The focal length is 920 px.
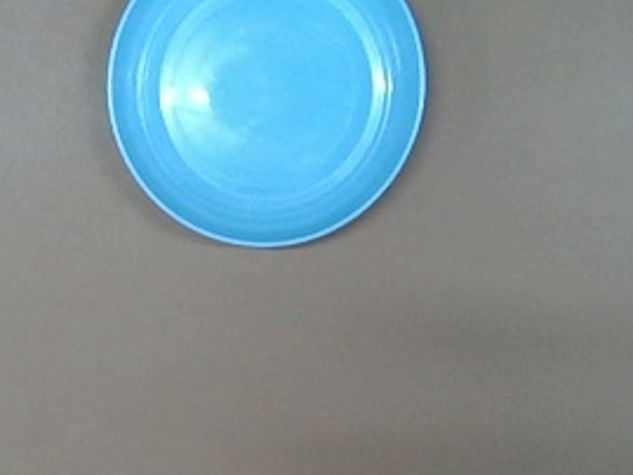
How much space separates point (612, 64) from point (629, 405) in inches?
8.97

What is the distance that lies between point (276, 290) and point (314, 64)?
0.15 m

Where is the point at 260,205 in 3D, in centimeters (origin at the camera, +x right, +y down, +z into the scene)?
(-3.9, -2.0, 61.0)

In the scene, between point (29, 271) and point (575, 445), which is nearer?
point (29, 271)

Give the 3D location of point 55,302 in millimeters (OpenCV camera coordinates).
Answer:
(-179, 44, 608)

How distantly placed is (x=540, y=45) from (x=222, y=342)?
282 millimetres

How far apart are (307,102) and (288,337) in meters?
0.16

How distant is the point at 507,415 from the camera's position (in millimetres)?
640

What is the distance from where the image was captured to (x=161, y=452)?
62.0 cm

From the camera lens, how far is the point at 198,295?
616 mm

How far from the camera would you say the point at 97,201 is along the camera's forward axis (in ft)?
1.99

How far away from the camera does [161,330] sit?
24.22 inches

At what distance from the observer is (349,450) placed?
63.2 centimetres

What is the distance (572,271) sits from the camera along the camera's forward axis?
0.64 meters

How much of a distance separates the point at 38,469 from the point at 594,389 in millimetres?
390

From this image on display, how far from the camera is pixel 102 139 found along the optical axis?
1.985 feet

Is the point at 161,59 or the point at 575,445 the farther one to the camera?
the point at 575,445

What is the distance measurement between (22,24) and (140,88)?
3.52 inches

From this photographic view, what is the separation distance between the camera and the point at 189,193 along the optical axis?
60.2cm

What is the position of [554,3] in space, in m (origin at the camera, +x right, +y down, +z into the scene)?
(0.149, -0.147, 0.626)
